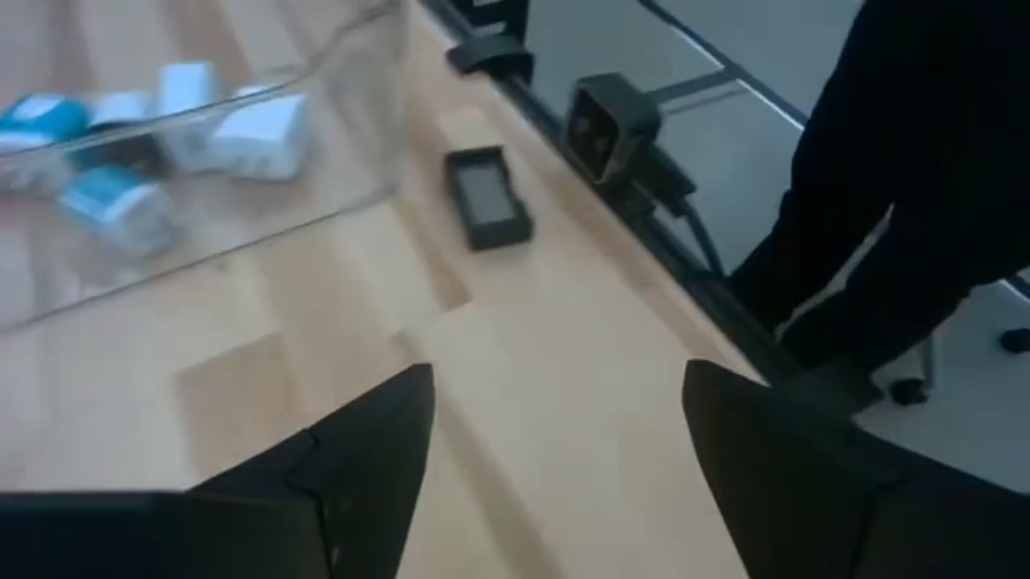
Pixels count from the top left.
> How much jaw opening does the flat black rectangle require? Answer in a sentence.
For the flat black rectangle, the width is 3.6cm.
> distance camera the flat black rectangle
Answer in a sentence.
From the lens, the flat black rectangle is about 30.3cm away.
